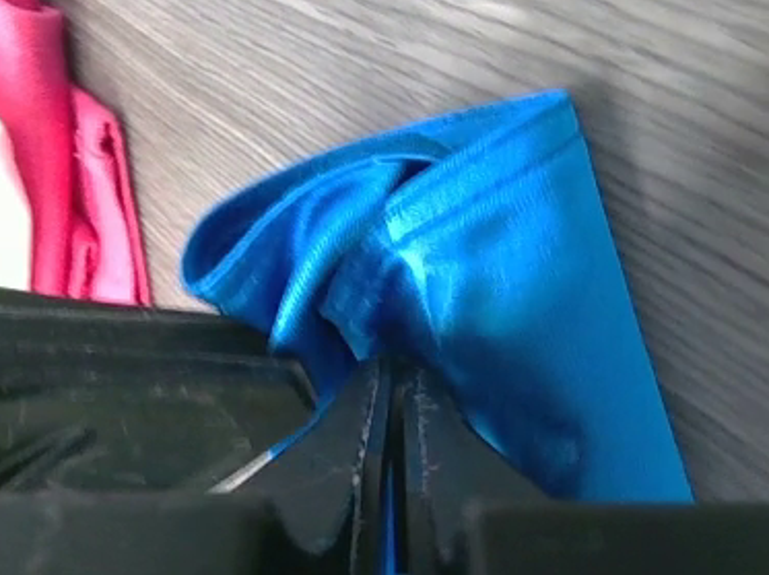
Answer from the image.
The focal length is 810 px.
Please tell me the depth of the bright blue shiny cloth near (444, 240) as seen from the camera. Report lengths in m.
0.112

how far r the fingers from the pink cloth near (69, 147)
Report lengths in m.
0.165

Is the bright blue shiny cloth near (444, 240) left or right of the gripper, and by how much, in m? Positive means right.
0.007

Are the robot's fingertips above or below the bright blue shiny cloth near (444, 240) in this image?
below

